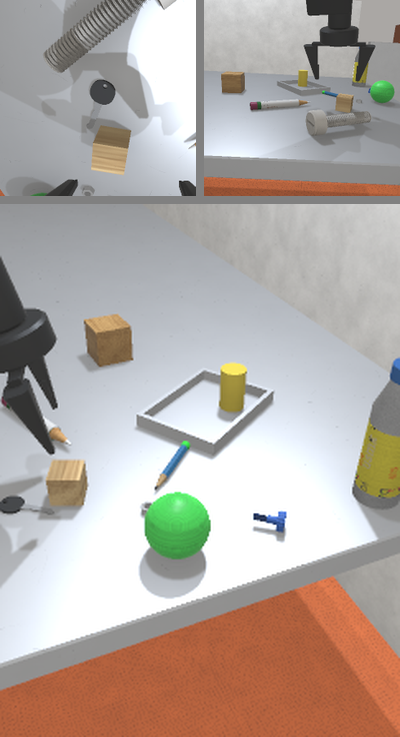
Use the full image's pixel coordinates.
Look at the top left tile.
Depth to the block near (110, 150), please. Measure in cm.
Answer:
Looks like 18.0 centimetres.
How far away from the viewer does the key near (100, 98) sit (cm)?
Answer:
19.4 centimetres, roughly.
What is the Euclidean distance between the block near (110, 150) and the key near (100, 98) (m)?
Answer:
0.048 metres
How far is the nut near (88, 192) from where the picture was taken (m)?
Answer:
Close to 0.249 metres.
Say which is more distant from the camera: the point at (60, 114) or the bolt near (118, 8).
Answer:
I'd go with the point at (60, 114).
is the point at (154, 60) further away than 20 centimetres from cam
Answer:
no
